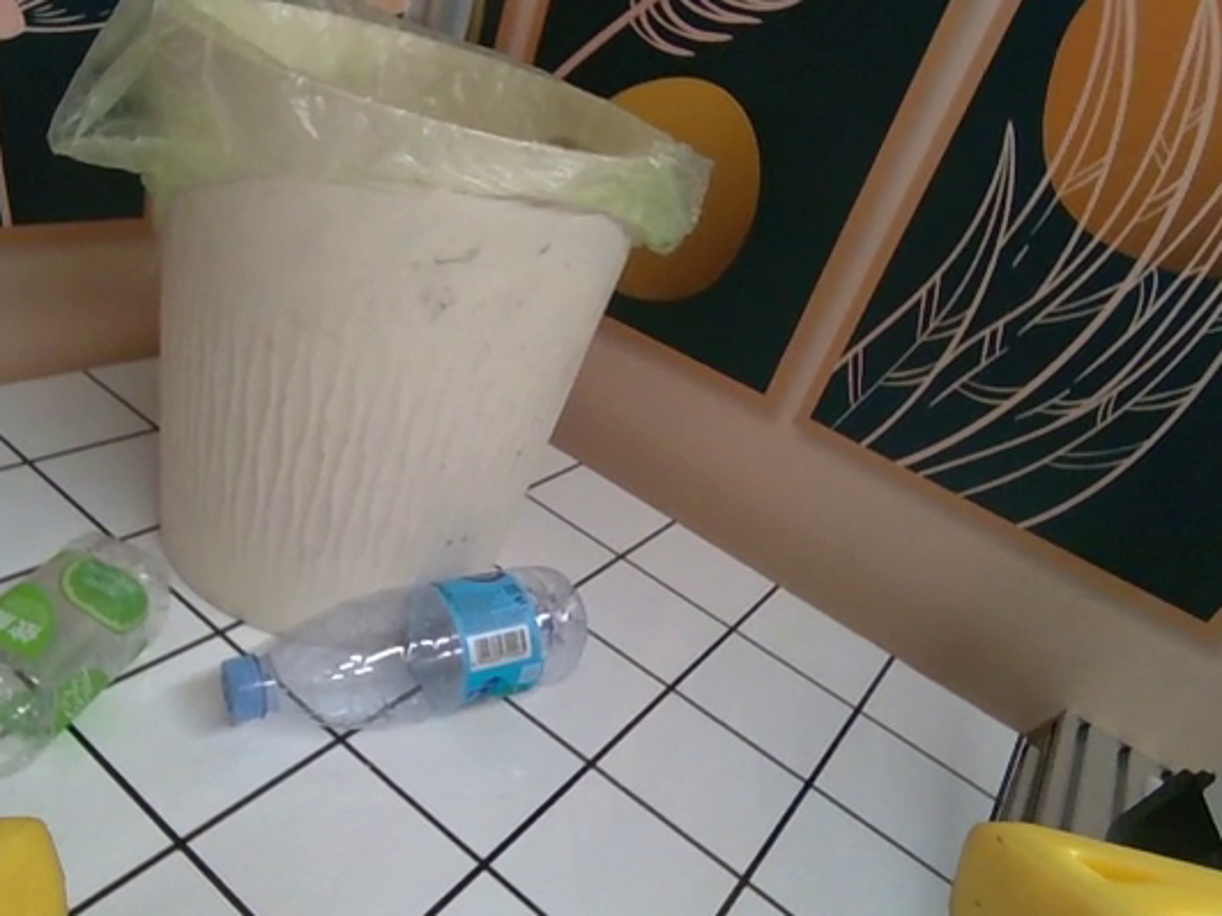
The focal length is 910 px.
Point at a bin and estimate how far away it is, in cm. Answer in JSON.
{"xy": [399, 217], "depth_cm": 38.0}
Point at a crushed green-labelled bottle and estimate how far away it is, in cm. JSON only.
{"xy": [47, 645], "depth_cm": 40.6}
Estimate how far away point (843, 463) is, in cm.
74.0
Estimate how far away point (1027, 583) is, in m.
0.684
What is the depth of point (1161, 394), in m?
0.601
